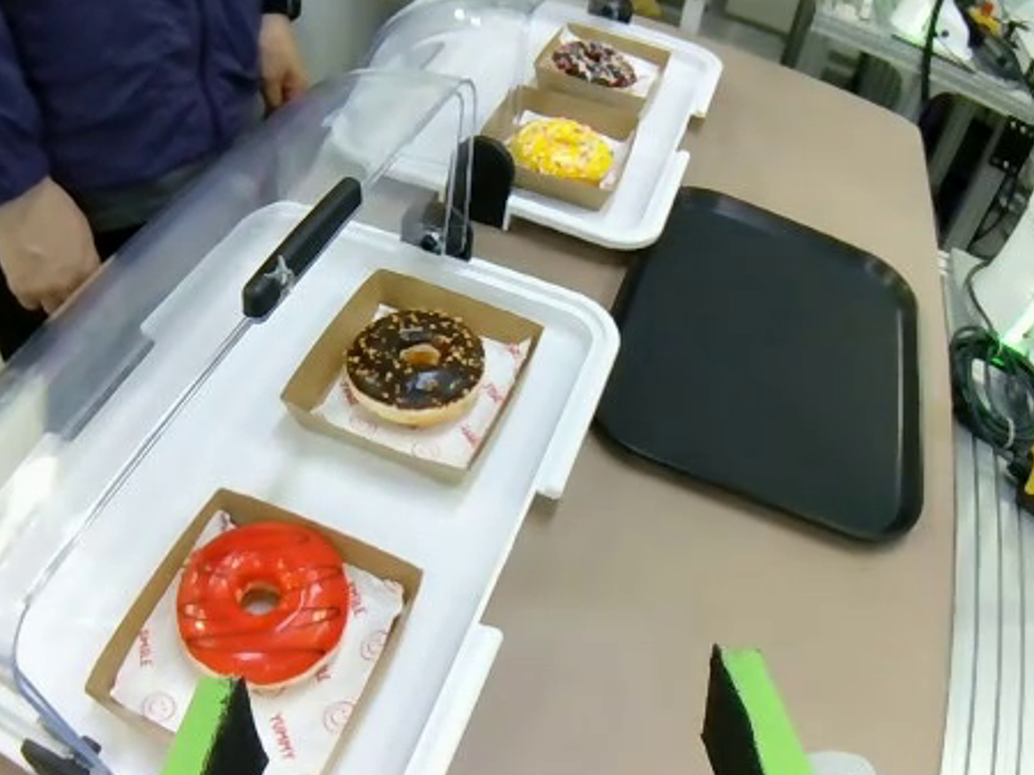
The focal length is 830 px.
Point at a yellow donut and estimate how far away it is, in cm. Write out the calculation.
Pixel: (554, 146)
Edge pixels: (512, 137), (611, 157)
Apparent size = sqrt((611 - 512)^2 + (157 - 137)^2) = 101 px
Physical size: about 9.3 cm
Depth = focal length * physical size / apparent size = 830 * 9.3 / 101 = 76.4 cm
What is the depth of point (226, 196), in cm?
44.0
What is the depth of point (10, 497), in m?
0.321
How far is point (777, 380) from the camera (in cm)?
61.1
